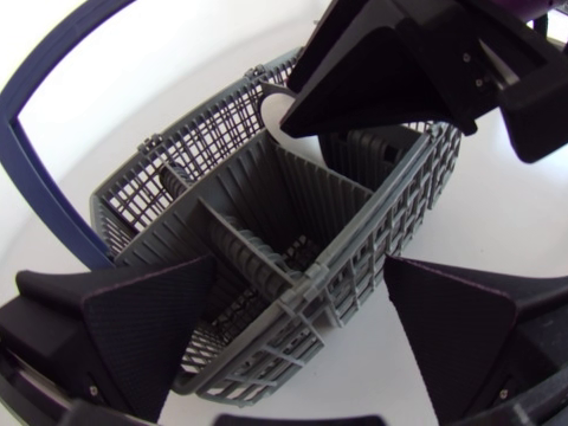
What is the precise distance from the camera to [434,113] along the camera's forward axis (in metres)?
0.083

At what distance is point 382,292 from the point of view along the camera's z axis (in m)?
0.187

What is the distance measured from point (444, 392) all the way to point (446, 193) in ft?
0.689

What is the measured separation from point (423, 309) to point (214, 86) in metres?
0.525

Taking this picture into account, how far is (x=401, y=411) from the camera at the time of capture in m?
0.132

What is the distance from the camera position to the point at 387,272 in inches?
4.13

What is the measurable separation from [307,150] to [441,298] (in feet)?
0.366

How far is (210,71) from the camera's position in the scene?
1.788 feet

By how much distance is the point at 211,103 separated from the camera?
187 mm

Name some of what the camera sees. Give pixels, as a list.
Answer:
- white table (547, 225)

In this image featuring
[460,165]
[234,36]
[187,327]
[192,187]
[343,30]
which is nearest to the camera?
[187,327]

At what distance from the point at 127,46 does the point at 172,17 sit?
130mm

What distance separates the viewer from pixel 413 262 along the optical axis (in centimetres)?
8.4

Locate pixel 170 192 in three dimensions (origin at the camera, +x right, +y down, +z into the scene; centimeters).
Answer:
(-7.7, -1.3, 17.1)

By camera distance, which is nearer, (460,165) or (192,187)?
(192,187)

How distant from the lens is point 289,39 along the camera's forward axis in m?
0.564

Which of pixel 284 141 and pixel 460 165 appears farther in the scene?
pixel 460 165

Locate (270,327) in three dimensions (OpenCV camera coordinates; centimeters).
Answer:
(-0.5, 4.2, 9.2)
